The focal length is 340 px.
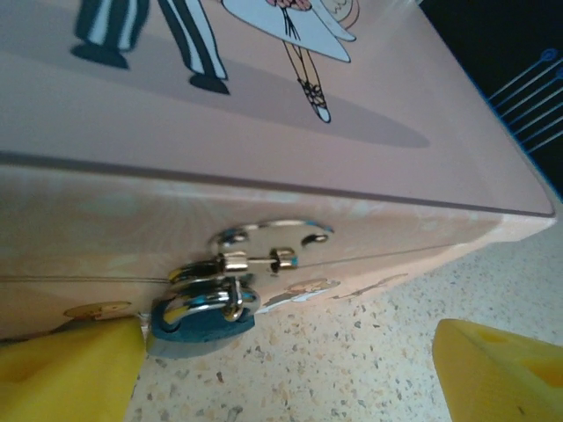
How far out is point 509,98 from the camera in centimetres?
56.4

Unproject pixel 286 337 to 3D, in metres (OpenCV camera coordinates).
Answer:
(0.002, 0.050, 0.135)

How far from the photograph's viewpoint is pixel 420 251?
0.103 m

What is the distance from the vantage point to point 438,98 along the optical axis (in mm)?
119

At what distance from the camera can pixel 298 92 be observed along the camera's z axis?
0.080m

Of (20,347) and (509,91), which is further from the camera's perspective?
(509,91)

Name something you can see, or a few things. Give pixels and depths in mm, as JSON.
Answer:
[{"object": "pink box", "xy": [264, 114], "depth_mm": 69}, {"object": "padlock", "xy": [198, 321], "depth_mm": 80}, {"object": "metal hasp", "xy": [264, 255], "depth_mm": 72}]

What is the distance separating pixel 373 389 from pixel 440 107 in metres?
0.116

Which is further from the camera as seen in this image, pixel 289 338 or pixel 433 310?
pixel 433 310

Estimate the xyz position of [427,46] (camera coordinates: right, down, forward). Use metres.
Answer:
(0.063, -0.070, 0.145)

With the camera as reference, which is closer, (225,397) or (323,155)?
(323,155)

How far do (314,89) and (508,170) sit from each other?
76 millimetres

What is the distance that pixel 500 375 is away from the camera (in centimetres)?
6.5

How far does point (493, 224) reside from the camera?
0.308 feet

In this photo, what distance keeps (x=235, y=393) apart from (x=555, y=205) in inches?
20.52

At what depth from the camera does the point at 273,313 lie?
0.451ft

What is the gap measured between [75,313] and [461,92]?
14.8 centimetres

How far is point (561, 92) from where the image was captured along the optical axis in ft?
1.686
